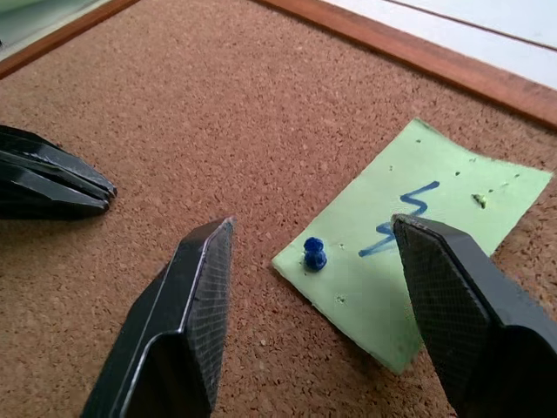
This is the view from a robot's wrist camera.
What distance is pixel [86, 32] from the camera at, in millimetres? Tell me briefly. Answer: 235 mm or so.
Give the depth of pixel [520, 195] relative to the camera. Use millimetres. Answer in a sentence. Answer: It's roughly 114 mm from the lens.
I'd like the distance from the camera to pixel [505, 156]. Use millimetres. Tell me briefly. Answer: About 125 mm from the camera.
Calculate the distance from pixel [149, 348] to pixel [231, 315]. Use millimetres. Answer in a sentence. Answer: It's about 56 mm.
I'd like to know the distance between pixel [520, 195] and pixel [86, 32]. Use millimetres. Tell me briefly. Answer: 273 mm
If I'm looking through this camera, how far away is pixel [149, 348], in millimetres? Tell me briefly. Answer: Maybe 57 mm.
